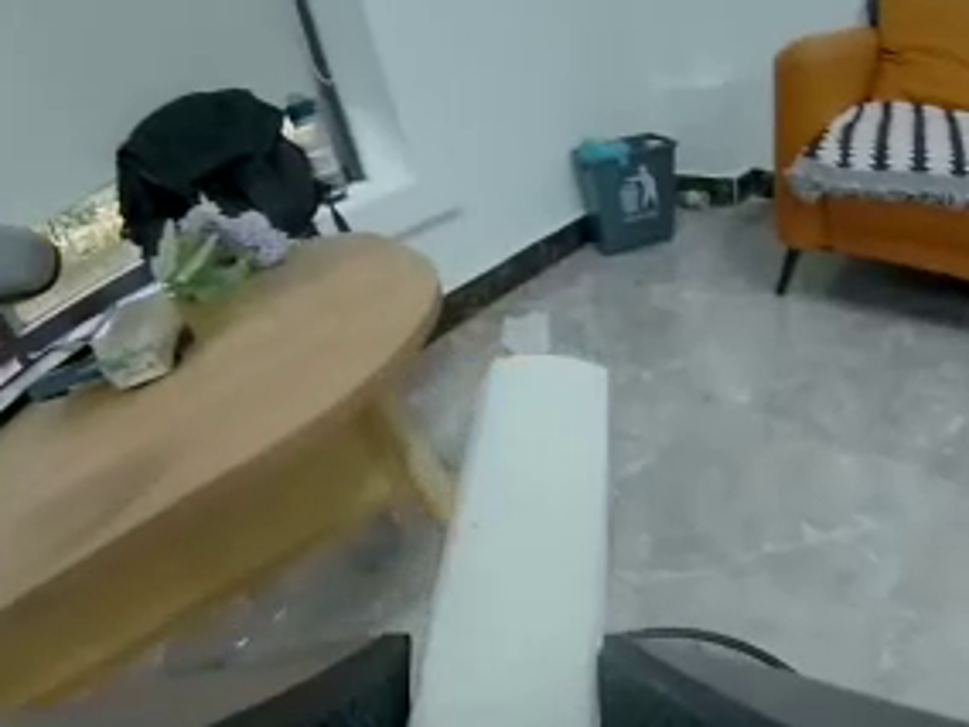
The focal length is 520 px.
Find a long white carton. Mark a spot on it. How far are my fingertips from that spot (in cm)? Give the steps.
Where the fingertips would meet: pixel (476, 647), depth ~ 10.7 cm
Long white carton: pixel (523, 544), depth ~ 10.2 cm
Ahead = object depth - fingertip depth = 10.2 - 10.7 = -0.5 cm
Right of the fingertips ~ 1.0 cm
Down from the fingertips ~ -2.5 cm
Total distance = sqrt(ahead**2 + right**2 + down**2) = sqrt((-0.5)**2 + 1.0**2 + (-2.5)**2) = 2.7 cm
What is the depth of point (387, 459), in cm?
41.5
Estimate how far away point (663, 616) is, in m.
0.602
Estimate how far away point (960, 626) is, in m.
0.470
